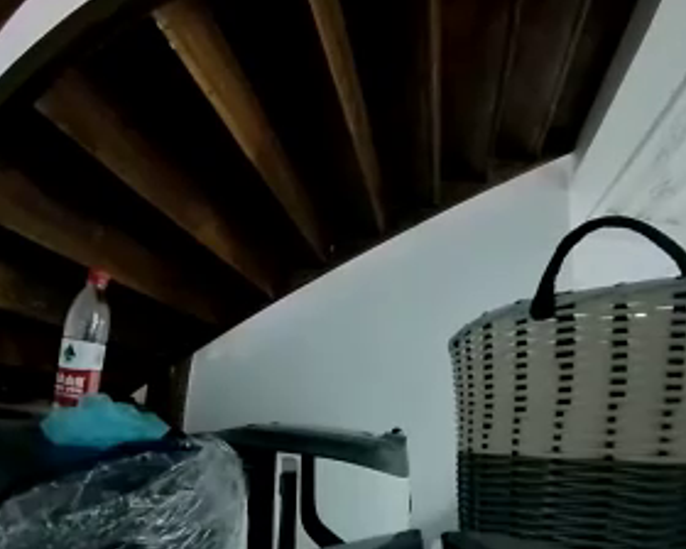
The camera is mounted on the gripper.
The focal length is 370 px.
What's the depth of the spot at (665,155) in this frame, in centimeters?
159.0 cm
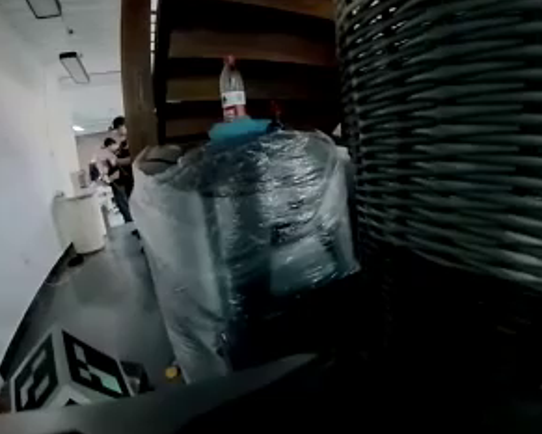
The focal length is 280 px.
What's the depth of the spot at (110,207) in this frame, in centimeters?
480.8 cm
